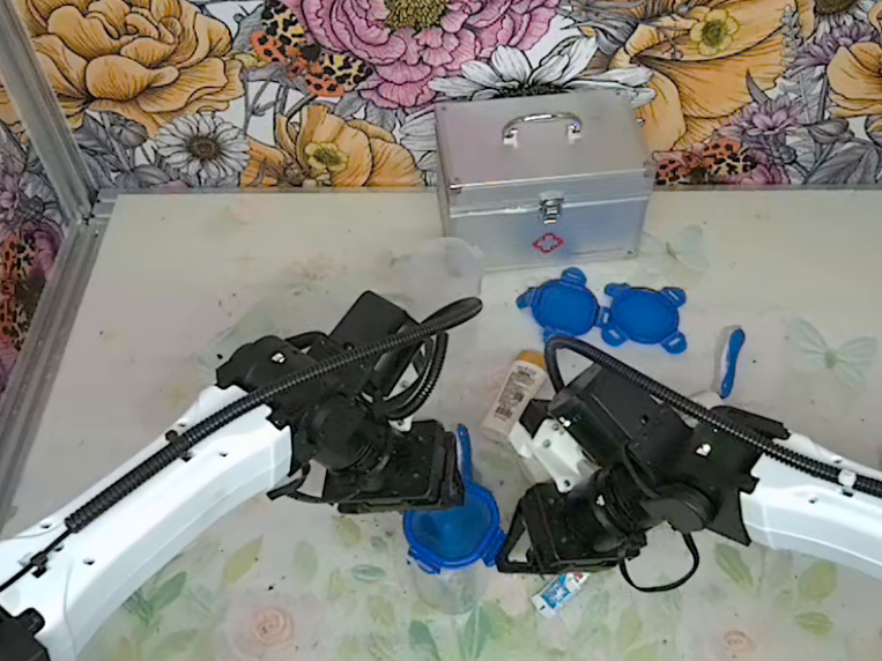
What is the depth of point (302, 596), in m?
0.876
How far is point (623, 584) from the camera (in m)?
0.887
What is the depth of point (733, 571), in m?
0.894
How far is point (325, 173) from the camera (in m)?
1.266
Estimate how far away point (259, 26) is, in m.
1.072
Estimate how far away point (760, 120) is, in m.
1.192
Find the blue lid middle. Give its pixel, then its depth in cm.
(636, 313), 110.1 cm
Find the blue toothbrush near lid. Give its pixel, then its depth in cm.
(735, 341), 107.4 cm
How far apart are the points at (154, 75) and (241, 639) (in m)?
0.692
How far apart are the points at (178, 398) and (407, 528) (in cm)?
38.5
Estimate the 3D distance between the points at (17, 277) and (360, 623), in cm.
62.8
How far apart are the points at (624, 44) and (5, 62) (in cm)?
75.6
